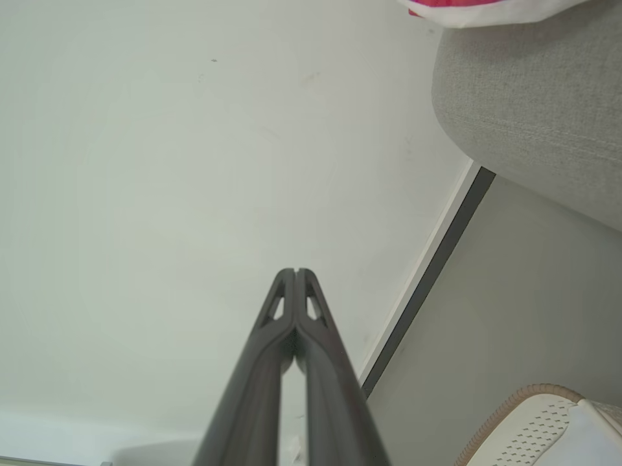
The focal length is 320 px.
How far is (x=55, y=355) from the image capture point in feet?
2.437

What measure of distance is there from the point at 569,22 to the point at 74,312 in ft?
3.035

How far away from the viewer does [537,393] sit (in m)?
0.352

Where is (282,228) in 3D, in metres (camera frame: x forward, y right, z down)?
(0.673, -0.063, -0.010)

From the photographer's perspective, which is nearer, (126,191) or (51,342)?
(126,191)

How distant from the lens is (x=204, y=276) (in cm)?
69.9

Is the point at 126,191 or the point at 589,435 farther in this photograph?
the point at 126,191

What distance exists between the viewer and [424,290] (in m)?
0.788

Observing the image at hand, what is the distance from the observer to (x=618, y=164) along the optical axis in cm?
17.9

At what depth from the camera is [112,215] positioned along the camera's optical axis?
2.033ft

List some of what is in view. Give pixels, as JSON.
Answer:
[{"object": "clothing", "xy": [469, 5]}]

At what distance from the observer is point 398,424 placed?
0.788 meters

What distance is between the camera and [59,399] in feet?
2.635

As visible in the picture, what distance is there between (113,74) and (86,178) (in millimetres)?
197

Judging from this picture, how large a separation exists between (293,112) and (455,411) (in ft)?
2.214

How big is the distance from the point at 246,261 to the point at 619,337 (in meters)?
0.630

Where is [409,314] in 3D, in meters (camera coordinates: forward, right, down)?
(0.818, 0.255, 0.214)

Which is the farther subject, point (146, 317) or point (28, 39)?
point (146, 317)
